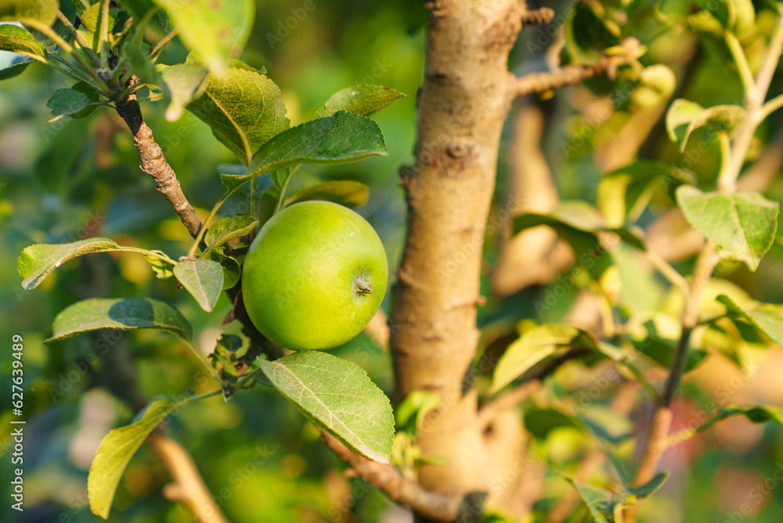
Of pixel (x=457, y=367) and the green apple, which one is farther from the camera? Probably pixel (x=457, y=367).
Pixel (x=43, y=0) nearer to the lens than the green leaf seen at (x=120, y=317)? yes
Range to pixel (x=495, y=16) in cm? Roughly 29.0 cm.
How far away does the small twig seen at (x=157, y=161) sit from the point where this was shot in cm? That's 24.1 cm.
